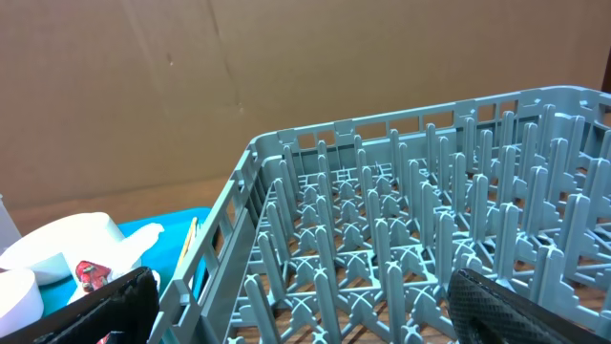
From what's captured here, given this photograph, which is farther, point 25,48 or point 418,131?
point 25,48

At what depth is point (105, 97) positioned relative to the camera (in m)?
0.593

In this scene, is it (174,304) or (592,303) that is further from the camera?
(592,303)

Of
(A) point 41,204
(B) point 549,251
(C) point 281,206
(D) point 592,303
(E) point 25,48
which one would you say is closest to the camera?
(B) point 549,251

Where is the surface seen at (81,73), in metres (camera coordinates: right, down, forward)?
(-0.415, -0.183, 0.575)

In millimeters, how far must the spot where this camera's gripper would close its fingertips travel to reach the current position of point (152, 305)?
45

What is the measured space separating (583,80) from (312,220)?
564 mm

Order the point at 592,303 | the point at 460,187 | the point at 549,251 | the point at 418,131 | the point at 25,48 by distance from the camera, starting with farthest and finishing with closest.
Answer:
the point at 25,48 → the point at 418,131 → the point at 460,187 → the point at 592,303 → the point at 549,251

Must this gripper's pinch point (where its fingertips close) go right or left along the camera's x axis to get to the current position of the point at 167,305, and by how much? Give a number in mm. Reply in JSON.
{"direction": "left", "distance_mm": 98}

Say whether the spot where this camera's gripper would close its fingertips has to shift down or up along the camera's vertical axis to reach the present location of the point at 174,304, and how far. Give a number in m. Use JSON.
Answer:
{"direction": "down", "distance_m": 0.065}

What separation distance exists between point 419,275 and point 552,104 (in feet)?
1.099

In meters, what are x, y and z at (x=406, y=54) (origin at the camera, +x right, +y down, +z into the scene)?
(0.183, -0.205, 0.546)

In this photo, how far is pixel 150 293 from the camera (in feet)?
0.299

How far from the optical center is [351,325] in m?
0.265

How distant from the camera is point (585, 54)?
53.8cm

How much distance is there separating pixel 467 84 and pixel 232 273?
1.700 feet

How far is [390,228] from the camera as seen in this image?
13.79 inches

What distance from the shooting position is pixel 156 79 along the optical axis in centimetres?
57.6

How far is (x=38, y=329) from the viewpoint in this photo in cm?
5.8

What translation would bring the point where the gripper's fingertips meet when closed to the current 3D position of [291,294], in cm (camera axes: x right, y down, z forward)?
(-1.0, 8.4, 20.1)

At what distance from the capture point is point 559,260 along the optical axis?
21.6 centimetres

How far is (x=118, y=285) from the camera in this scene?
0.254 feet

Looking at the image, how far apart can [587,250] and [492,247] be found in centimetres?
7.7

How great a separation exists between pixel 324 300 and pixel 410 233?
0.171m

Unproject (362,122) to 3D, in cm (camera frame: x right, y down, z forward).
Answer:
(9.2, -7.4, 48.0)

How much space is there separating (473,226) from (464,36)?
37.2 cm
